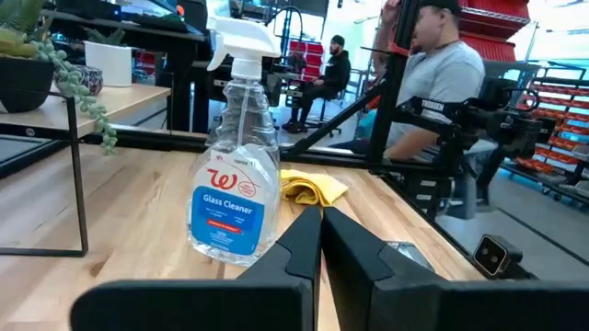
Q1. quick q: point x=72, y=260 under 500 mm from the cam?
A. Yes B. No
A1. A

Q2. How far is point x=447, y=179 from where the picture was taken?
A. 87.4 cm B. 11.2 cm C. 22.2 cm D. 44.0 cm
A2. A

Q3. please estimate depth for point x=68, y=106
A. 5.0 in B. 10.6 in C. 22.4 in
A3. B

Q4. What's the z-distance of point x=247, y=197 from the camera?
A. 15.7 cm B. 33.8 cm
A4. B

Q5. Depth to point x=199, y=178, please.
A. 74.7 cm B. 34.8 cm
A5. B

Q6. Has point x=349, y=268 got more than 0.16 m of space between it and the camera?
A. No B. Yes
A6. A

